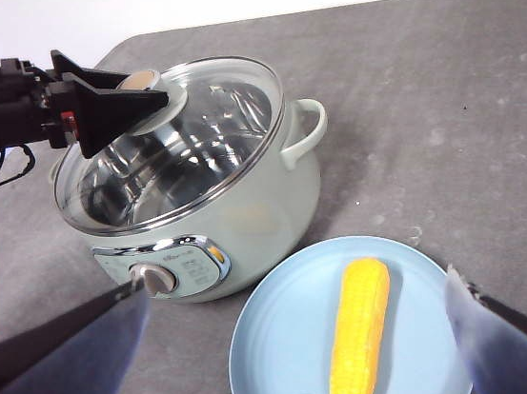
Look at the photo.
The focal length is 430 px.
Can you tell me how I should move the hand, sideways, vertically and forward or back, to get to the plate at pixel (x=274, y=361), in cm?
left 2.1 cm, down 18.9 cm, forward 18.5 cm
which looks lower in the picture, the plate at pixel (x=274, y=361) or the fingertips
the plate at pixel (x=274, y=361)
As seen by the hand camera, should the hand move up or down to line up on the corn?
down
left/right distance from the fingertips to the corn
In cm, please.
right 4.7 cm
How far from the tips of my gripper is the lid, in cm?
40.6 cm
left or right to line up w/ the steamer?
left
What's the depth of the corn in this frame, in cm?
32.8 cm
